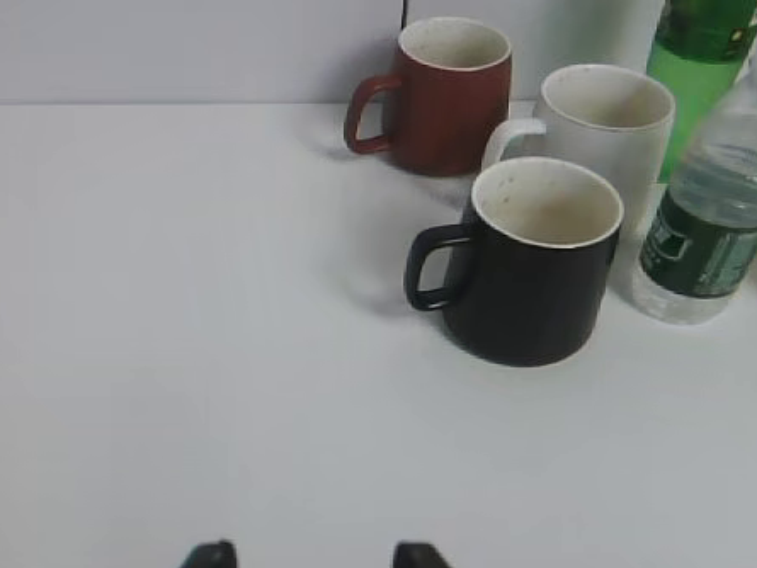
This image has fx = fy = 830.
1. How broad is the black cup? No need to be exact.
10 centimetres.
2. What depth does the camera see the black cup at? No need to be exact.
43 centimetres.
